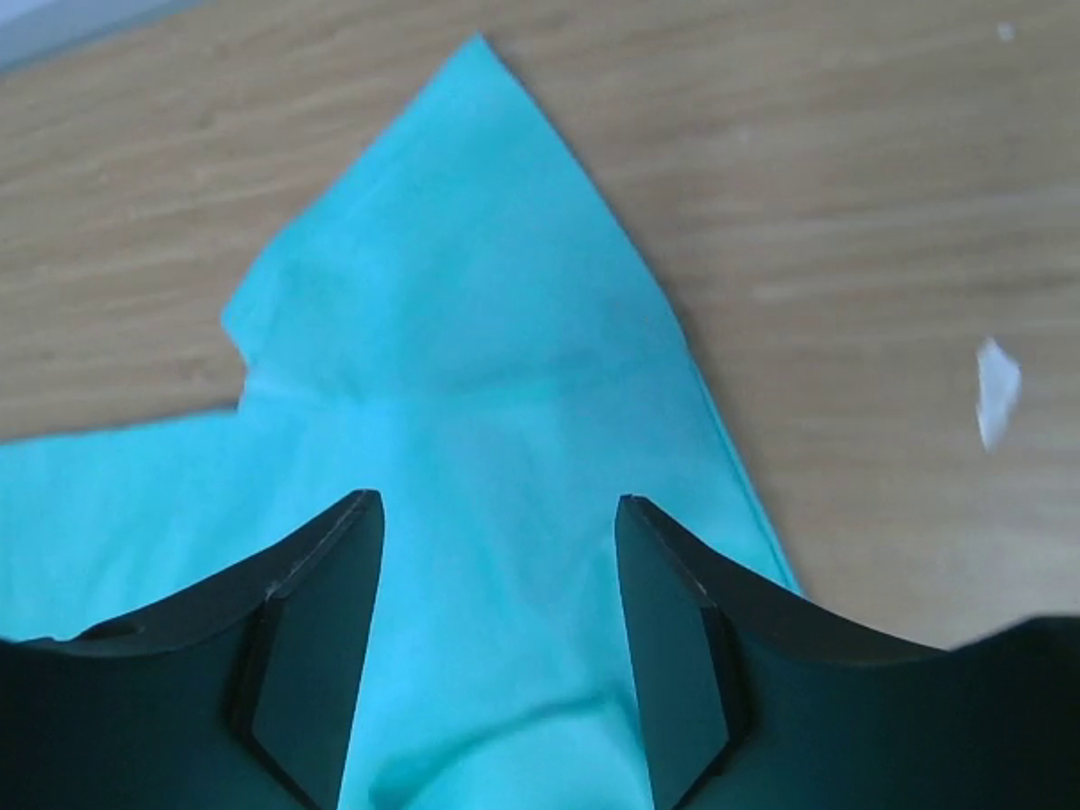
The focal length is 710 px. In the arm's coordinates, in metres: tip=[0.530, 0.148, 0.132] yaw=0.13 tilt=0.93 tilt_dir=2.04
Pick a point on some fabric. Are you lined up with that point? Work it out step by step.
Fabric: pixel (459, 336)
Going straight down, the gripper lands at: (623, 478)
Error right in the picture ≈ -0.063 m
Error up in the picture ≈ 0.052 m
Picture right, in the arm's axes = (cos(yaw), sin(yaw)) = (cos(0.13), sin(0.13)) = (0.992, 0.130)
Picture up, in the arm's axes = (-sin(yaw), cos(yaw)) = (-0.130, 0.992)
Move = error right × picture right + error up × picture up = -0.063 × (0.992, 0.130) + 0.052 × (-0.130, 0.992) = (-0.069, 0.043) m
Target = tip + move = (0.530, 0.148) + (-0.069, 0.043) = (0.461, 0.191) m
Length of the move = √((-0.069)² + 0.043²) = 0.081 m
Lined up (within 0.02 m)? 0.081 ≥ 0.02, so no
